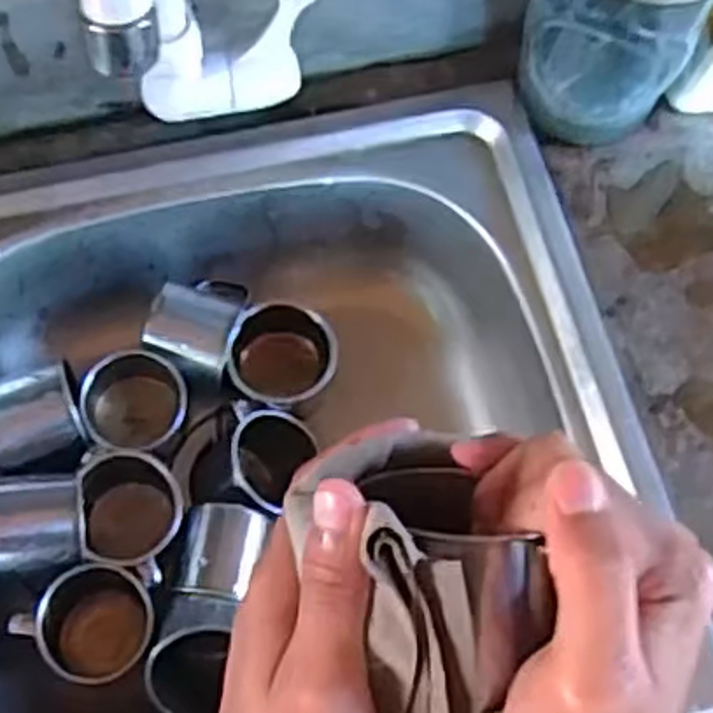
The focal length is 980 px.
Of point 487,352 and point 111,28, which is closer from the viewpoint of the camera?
point 111,28

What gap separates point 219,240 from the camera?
26.81 inches

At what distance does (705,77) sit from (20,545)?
518mm

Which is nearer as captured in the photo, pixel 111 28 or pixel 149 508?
pixel 111 28

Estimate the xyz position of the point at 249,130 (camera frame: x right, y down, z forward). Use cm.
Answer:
(-7.0, -14.6, 63.0)

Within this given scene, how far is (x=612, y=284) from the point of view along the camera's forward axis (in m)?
0.62

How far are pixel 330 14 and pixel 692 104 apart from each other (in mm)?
244

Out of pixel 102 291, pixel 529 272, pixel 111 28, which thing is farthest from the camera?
pixel 102 291

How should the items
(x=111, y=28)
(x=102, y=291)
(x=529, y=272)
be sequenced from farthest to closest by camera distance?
1. (x=102, y=291)
2. (x=529, y=272)
3. (x=111, y=28)

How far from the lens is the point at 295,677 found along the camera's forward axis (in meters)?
0.30

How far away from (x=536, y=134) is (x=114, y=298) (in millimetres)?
314

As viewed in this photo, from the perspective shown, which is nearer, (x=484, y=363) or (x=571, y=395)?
(x=571, y=395)

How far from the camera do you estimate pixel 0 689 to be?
22.41 inches

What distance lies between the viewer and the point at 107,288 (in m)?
0.69

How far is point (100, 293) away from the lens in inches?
27.27

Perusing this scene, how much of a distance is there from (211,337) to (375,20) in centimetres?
23.5

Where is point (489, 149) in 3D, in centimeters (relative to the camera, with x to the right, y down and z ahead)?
(8.4, -13.3, 64.1)

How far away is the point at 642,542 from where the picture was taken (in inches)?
11.59

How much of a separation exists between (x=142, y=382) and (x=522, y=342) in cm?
26.1

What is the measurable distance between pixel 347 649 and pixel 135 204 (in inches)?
16.11

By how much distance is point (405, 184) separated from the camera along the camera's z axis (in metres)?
0.64

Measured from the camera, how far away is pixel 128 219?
63.8 cm

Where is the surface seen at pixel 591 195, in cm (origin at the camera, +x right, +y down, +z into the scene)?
(14.8, -10.3, 64.2)
